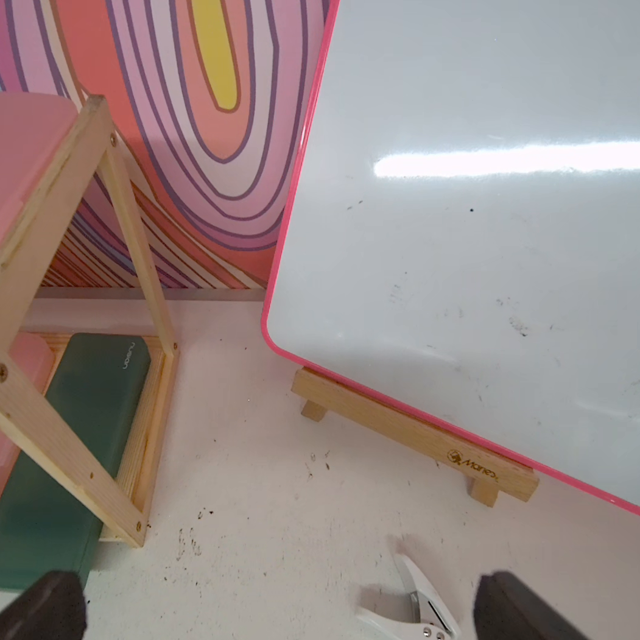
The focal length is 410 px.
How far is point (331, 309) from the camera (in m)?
0.330
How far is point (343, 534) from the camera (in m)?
0.328
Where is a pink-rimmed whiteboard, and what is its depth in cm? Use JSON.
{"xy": [583, 250], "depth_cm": 25.4}
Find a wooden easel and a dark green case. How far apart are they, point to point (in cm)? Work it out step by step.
Wooden easel: at (494, 474), depth ≈ 29.8 cm
Dark green case: at (44, 529), depth ≈ 28.0 cm
Offset across the image ≈ 31.9 cm
Depth offset = 29.8 - 28.0 = 1.8 cm
Total distance = sqrt(offset across the image^2 + depth offset^2) = sqrt(31.9^2 + 1.8^2) = 32.0 cm
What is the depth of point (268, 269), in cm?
48.5
